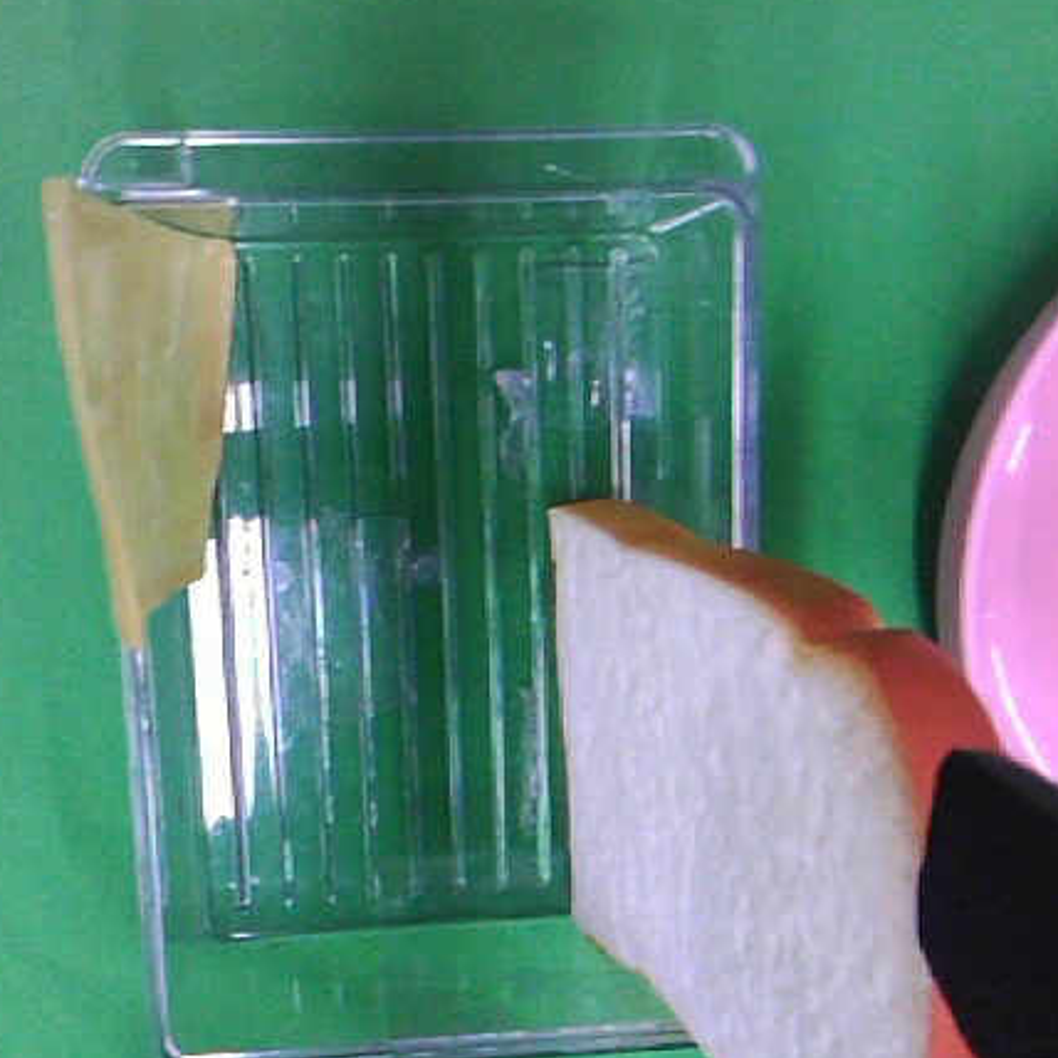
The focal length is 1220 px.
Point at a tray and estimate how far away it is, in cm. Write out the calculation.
Pixel: (495, 330)
Edges: (413, 134), (485, 1056)
Size in the image = √((485 − 413)² + (1056 − 134)²) = 925 px
Actual size ≈ 20.3 cm
Distance from the camera = focal length × actual size / size in the image = 1220 × 20.3 / 925 = 26.8 cm
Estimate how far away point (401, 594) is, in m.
0.302
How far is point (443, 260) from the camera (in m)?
0.291
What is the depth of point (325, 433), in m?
0.295
